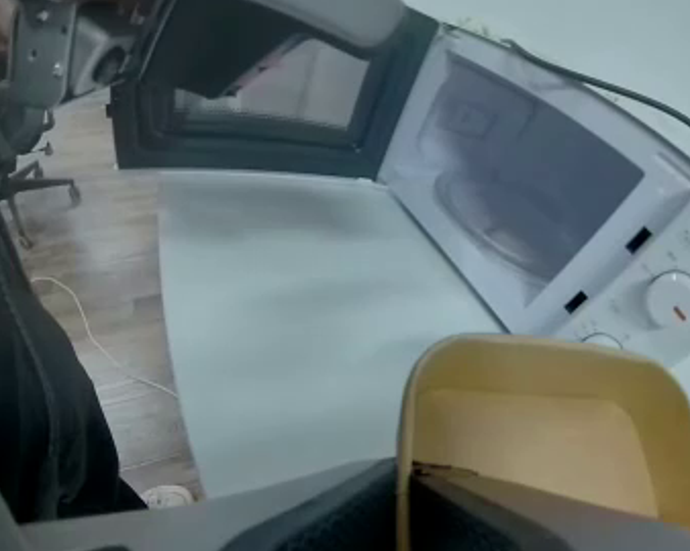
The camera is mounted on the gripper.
- the point at (292, 309) vs the point at (148, 462) closest: the point at (292, 309)
- depth gap the point at (539, 27) vs the point at (168, 239): 0.097 metres
- direct distance the point at (458, 19)–the point at (480, 266): 0.318 metres
- sensor-to-point at (239, 172) distance: 0.402 metres
